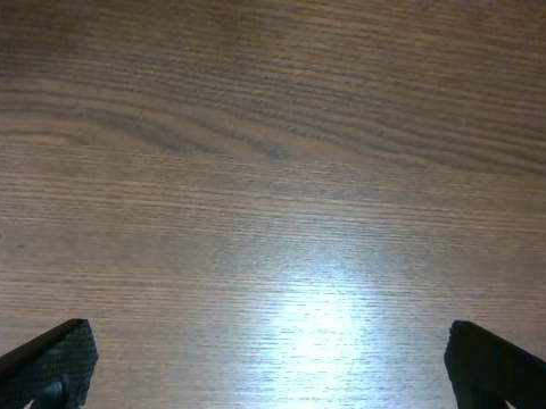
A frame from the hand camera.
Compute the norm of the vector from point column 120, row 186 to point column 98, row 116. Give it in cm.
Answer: 3.5
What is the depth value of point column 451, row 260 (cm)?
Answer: 21.9
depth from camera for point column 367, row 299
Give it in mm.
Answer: 218
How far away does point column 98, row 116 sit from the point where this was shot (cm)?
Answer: 17.0
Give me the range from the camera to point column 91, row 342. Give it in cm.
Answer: 9.4
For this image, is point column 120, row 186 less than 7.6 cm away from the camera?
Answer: Nope.
